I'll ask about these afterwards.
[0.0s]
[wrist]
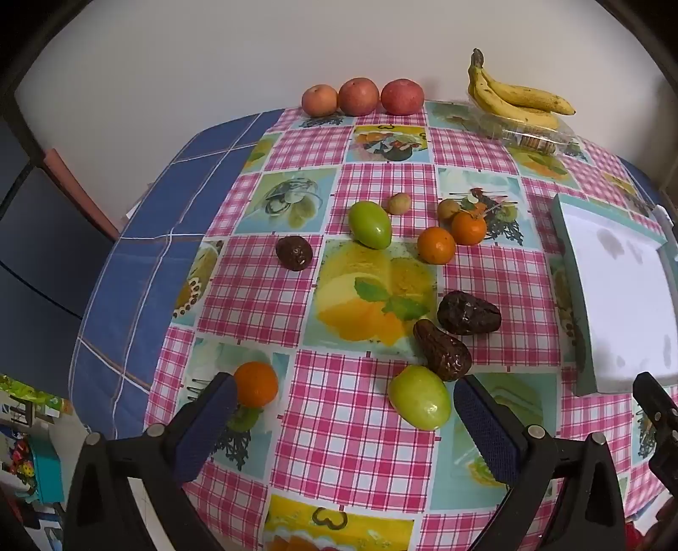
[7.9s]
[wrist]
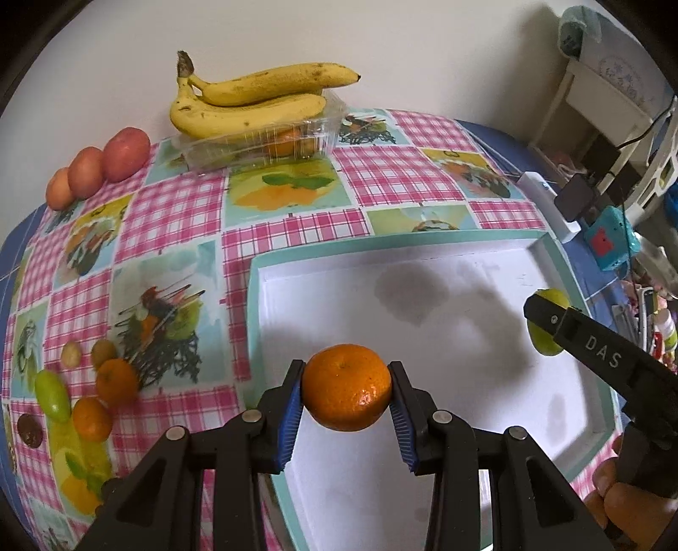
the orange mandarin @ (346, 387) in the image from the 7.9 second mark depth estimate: 3.7 inches
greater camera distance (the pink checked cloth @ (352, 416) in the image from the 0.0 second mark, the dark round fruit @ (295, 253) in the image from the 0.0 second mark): The dark round fruit
